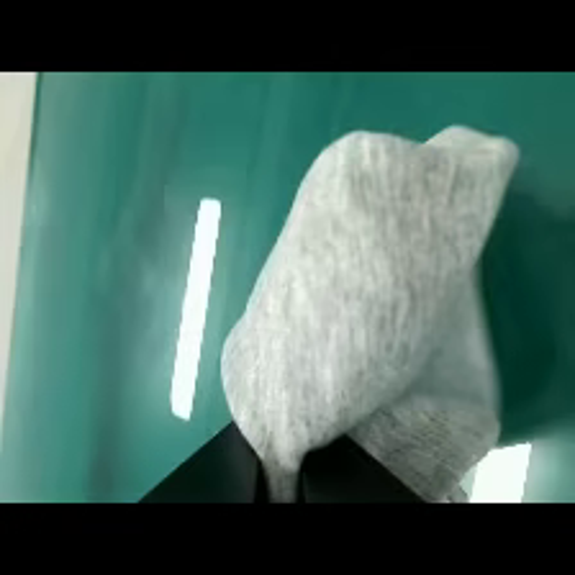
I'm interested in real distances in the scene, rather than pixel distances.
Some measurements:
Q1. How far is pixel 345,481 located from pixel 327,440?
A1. 1.8 centimeters

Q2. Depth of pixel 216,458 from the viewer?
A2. 15.0 centimeters

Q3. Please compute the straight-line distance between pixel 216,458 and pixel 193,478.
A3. 1.3 centimeters

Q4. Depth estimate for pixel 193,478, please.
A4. 13.8 centimeters

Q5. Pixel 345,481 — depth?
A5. 13.5 centimeters

